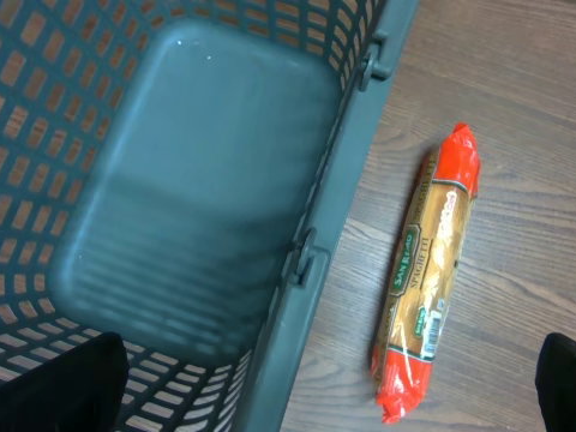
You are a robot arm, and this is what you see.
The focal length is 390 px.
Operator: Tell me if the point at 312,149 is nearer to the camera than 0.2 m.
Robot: no
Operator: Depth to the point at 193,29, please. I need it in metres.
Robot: 0.466 m
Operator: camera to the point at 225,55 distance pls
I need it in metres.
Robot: 0.464 m
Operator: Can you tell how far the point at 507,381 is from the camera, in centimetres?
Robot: 41.6 cm
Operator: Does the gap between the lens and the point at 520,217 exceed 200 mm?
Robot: yes
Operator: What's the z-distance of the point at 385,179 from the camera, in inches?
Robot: 17.9 in
